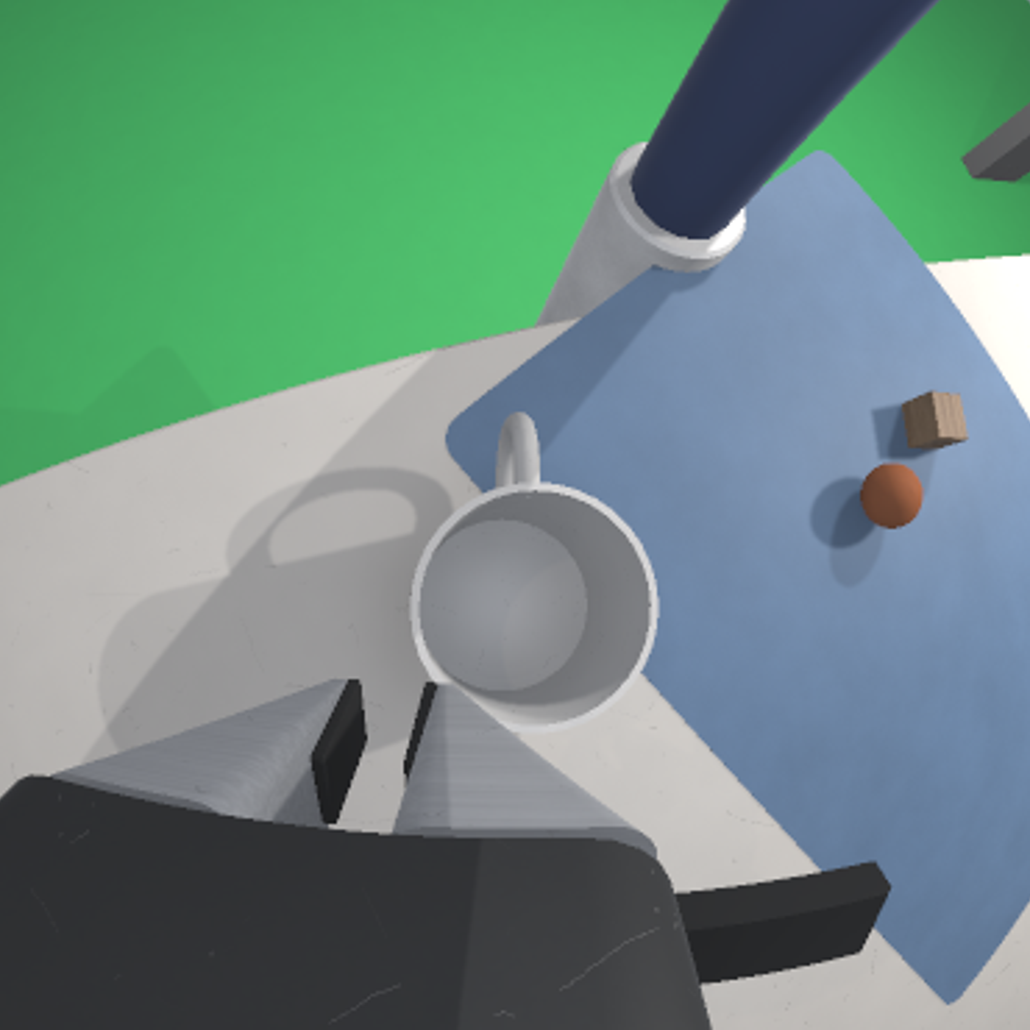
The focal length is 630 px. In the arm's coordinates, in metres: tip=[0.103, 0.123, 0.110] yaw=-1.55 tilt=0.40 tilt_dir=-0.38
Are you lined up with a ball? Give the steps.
Ball: at (892, 496)
Going straight down, the gripper lands at: (404, 641)
Offset right in the image ≈ 0.267 m
Offset up in the image ≈ 0.073 m
Image right, in the arm's axes = (cos(yaw), sin(yaw)) = (cos(-1.55), sin(-1.55)) = (0.021, -1.000)
Image up, in the arm's axes = (-sin(yaw), cos(yaw)) = (1.000, 0.021)
Move = offset right * image right + offset up * image up = 0.267 * (0.021, -1.000) + 0.073 * (1.000, 0.021) = (0.079, -0.265) m
Goal = tip + move = (0.103, 0.123) + (0.079, -0.265) = (0.182, -0.142) m
Length of the move = sqrt(0.079^2 + (-0.265)^2) = 0.277 m
Lined up (within 0.02 m)? 0.277 >= 0.02, so no
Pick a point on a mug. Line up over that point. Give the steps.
Mug: at (535, 597)
Going straight down, the gripper lands at: (404, 641)
Offset right in the image ≈ 0.063 m
Offset up in the image ≈ 0.023 m
Image right, in the arm's axes = (cos(yaw), sin(yaw)) = (cos(-1.55), sin(-1.55)) = (0.021, -1.000)
Image up, in the arm's axes = (-sin(yaw), cos(yaw)) = (1.000, 0.021)
Move = offset right * image right + offset up * image up = 0.063 * (0.021, -1.000) + 0.023 * (1.000, 0.021) = (0.024, -0.063) m
Goal = tip + move = (0.103, 0.123) + (0.024, -0.063) = (0.127, 0.060) m
Length of the move = sqrt(0.024^2 + (-0.063)^2) = 0.067 m
Already lined up (within 0.02 m)? 0.067 >= 0.02, so no
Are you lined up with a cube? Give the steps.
Cube: at (933, 421)
Going straight down, the gripper lands at: (404, 641)
Offset right in the image ≈ 0.318 m
Offset up in the image ≈ 0.125 m
Image right, in the arm's axes = (cos(yaw), sin(yaw)) = (cos(-1.55), sin(-1.55)) = (0.021, -1.000)
Image up, in the arm's axes = (-sin(yaw), cos(yaw)) = (1.000, 0.021)
Move = offset right * image right + offset up * image up = 0.318 * (0.021, -1.000) + 0.125 * (1.000, 0.021) = (0.132, -0.315) m
Goal = tip + move = (0.103, 0.123) + (0.132, -0.315) = (0.235, -0.192) m
Length of the move = sqrt(0.132^2 + (-0.315)^2) = 0.342 m
Lined up (within 0.02 m)? 0.342 >= 0.02, so no
